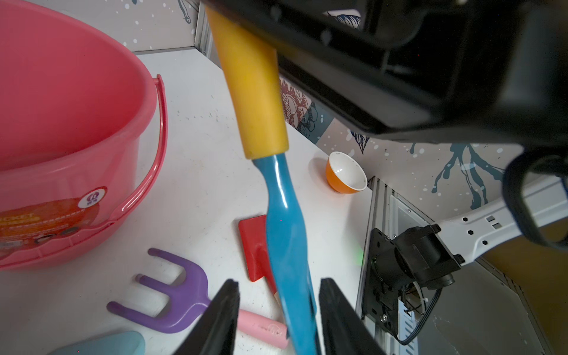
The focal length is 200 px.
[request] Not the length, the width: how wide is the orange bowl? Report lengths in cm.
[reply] 11.1 cm
